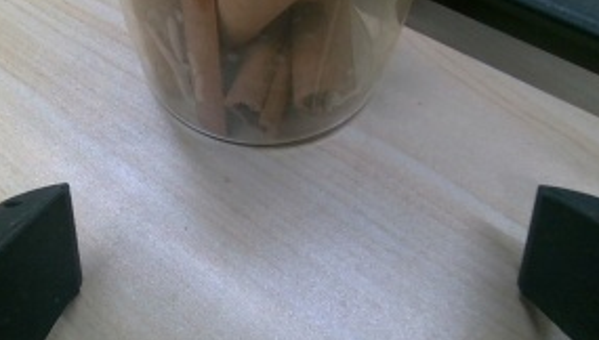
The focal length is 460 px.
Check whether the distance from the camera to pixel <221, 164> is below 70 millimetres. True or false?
false

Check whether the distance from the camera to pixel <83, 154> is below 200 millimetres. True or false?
true

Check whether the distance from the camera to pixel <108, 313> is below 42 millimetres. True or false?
false

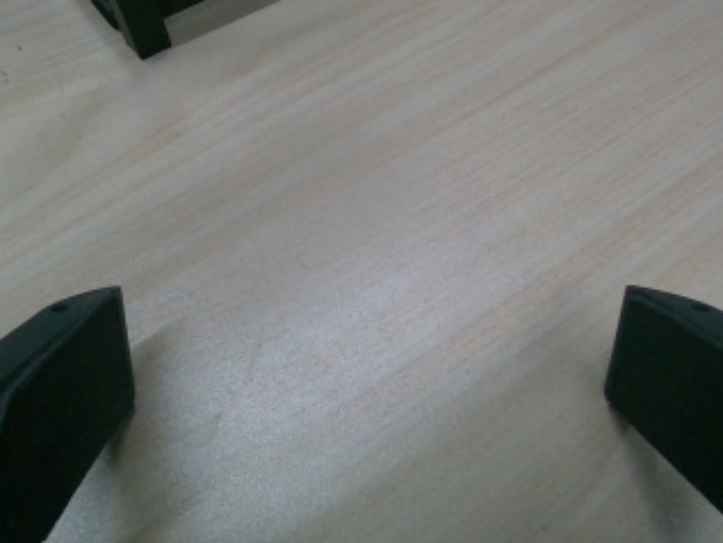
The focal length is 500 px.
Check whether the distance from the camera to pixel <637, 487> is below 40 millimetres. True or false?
false

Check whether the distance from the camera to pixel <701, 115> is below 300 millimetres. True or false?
true

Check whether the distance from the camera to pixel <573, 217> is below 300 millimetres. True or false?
true

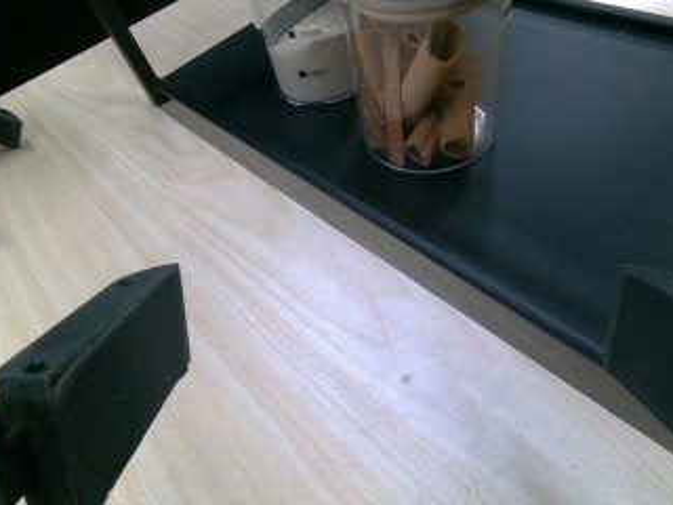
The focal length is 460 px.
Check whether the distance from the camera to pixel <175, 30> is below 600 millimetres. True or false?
true

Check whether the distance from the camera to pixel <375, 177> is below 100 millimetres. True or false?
false

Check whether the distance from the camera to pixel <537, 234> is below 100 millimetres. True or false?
false

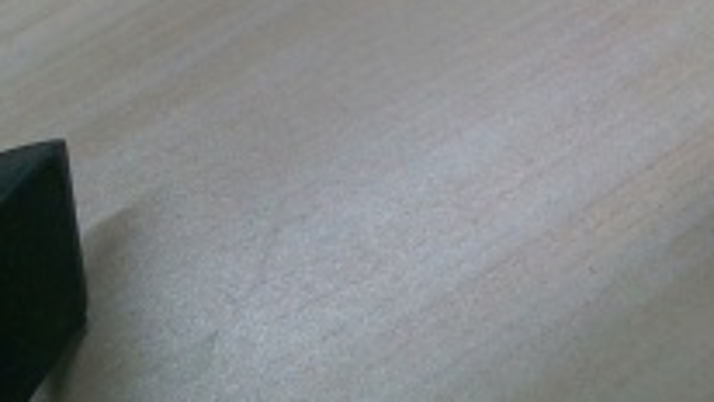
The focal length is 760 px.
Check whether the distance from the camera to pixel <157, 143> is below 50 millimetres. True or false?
false

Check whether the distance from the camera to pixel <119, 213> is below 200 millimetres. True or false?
true

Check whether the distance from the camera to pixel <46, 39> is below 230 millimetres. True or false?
true

